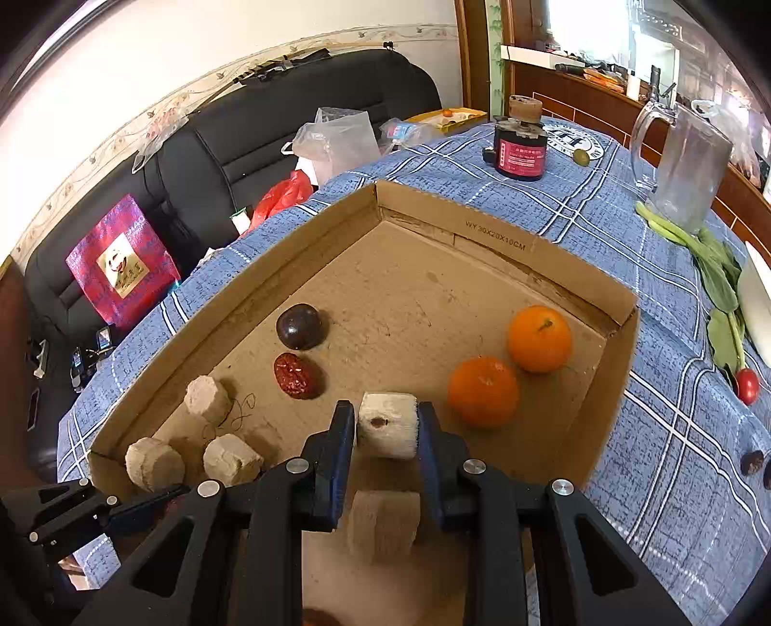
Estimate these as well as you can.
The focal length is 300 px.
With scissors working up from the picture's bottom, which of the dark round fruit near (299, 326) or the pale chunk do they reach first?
The pale chunk

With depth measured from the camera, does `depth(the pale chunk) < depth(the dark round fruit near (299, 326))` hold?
Yes

